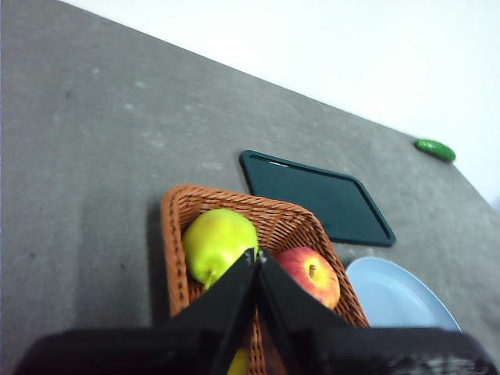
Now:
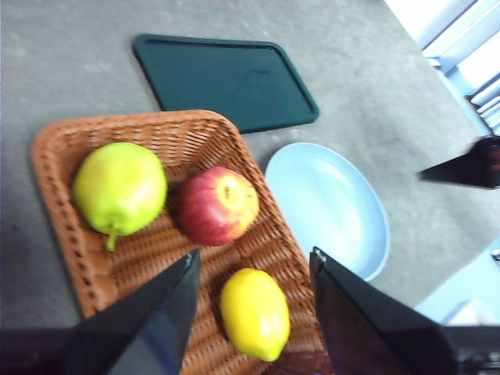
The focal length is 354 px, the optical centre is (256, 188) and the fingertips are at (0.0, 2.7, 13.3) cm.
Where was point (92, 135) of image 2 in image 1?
[206, 202]
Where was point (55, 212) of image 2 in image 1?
[170, 248]
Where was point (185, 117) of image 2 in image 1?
[278, 206]
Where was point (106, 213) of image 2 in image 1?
[208, 258]
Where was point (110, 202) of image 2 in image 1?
[214, 249]
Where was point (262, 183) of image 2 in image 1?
[343, 275]
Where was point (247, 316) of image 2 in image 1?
out of view
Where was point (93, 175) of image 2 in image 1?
[205, 225]
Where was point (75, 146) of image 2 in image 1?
[191, 207]
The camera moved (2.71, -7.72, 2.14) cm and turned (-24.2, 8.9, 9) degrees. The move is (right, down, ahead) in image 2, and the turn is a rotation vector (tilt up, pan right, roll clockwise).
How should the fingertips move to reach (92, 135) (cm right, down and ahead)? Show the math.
Match in image 1: (206, 202)
Lens distortion: small
Without the rotation = (206, 202) rotated by (24.2, -8.9, -9) degrees = (132, 57)
Disparity in y = 57 - 135 = -78 px
Pixels from centre = 57 - 188 = -131 px
Depth = (focal length * move down - pixels from centre * move ahead) / disparity = (354 * (-7.72) - (-131) * 2.14) / (-78) = (-2732.88 - (-280.34)) / (-78) = -2452.54 / (-78) = 31.4 cm
Right of the camera: about -14.4 cm
Down from the camera: about -4.6 cm
From the fingertips = (right, down, depth) - fingertips = (-14.4, -4.6, 31.4) - (0.0, 2.7, 13.3) = (-14.4, -7.3, 18.1) cm
Is that point where the fingertips would close? no
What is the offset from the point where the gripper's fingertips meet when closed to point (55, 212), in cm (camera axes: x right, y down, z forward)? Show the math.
Match in image 1: (170, 248)
Lens distortion: small
Without the rotation = (170, 248) rotated by (24.2, -8.9, -9) degrees = (106, 114)
Disparity in y = 114 - 212 = -98 px
Pixels from centre = 114 - 188 = -74 px
Depth = (focal length * move down - pixels from centre * move ahead) / disparity = (354 * (-7.72) - (-74) * 2.14) / (-98) = (-2732.88 - (-158.36)) / (-98) = -2574.52 / (-98) = 26.3 cm
Right of the camera = (x - centre x) * depth / focal length = (55 - 256) * 26.3 / 354 = -14.9 cm
Down from the camera = (y - centre y) * depth / focal length = (212 - 188) * 26.3 / 354 = 1.8 cm
From the fingertips = (right, down, depth) - fingertips = (-14.9, 1.8, 26.3) - (0.0, 2.7, 13.3) = (-14.9, -0.9, 13.0) cm
Is that point where the fingertips would close? no
